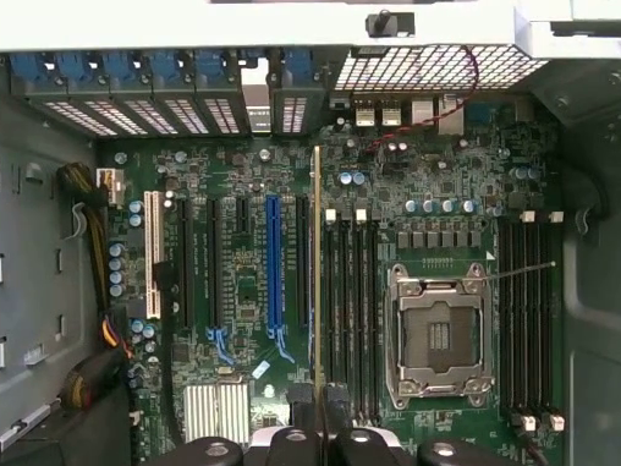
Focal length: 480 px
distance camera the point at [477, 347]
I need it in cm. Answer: 34.5 centimeters
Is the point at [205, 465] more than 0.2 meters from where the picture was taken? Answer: Nope
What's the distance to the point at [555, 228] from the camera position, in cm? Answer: 34.9 centimeters
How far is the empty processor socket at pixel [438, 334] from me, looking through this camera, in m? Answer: 0.343 meters
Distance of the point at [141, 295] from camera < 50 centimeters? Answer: Yep
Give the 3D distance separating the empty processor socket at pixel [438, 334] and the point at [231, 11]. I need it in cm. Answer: 25.3 centimeters
